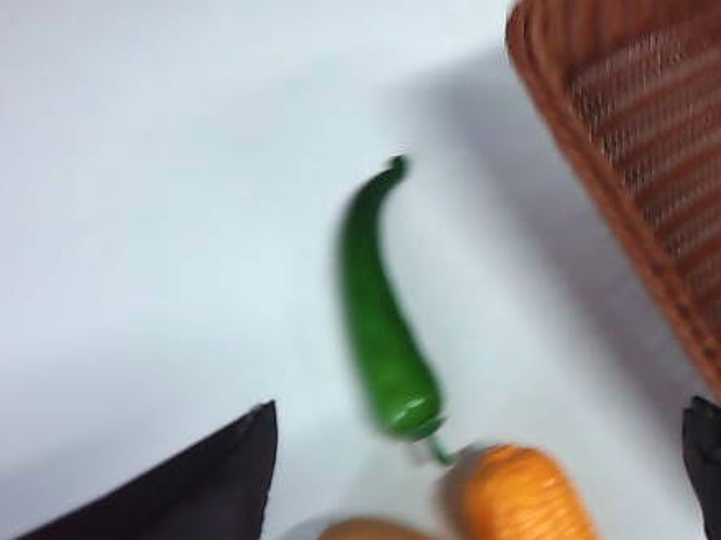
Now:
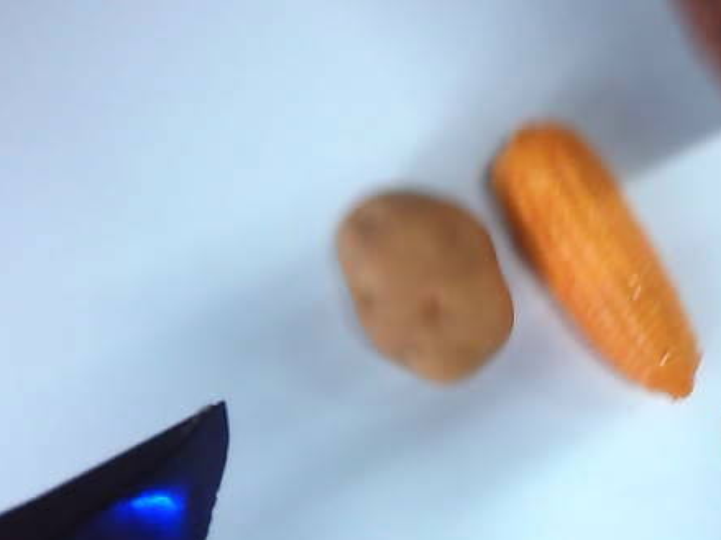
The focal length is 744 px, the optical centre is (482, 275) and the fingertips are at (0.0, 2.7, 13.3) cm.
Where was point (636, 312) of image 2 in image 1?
out of view
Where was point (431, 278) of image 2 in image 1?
out of view
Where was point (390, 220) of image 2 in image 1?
out of view
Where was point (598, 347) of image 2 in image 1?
out of view
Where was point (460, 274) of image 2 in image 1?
out of view
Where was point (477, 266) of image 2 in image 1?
out of view
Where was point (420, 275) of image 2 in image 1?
out of view
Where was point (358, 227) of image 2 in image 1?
out of view
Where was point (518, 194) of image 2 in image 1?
[500, 531]
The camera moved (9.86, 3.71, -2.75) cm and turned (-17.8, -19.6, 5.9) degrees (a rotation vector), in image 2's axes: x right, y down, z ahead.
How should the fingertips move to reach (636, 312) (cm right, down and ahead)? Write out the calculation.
Same point in image 1: out of view, so can't triangulate
Depth by eye ~ 29.8 cm
Right of the camera = (x - centre x) * depth / focal length = (636 - 482) * 29.8 / 744 = 6.2 cm
Down from the camera = (y - centre y) * depth / focal length = (312 - 275) * 29.8 / 744 = 1.5 cm
From the fingertips = (right, down, depth) - fingertips = (6.2, 1.5, 29.8) - (0.0, 2.7, 13.3) = (6.2, -1.2, 16.5) cm
Would the fingertips close on that exact spot? no
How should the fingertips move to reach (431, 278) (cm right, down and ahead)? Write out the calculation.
Same point in image 1: out of view, so can't triangulate
Depth by eye ~ 28.5 cm
Right of the camera = (x - centre x) * depth / focal length = (431 - 482) * 28.5 / 744 = -2.0 cm
Down from the camera = (y - centre y) * depth / focal length = (278 - 275) * 28.5 / 744 = 0.1 cm
From the fingertips = (right, down, depth) - fingertips = (-2.0, 0.1, 28.5) - (0.0, 2.7, 13.3) = (-2.0, -2.6, 15.2) cm
Would the fingertips close on that exact spot? no
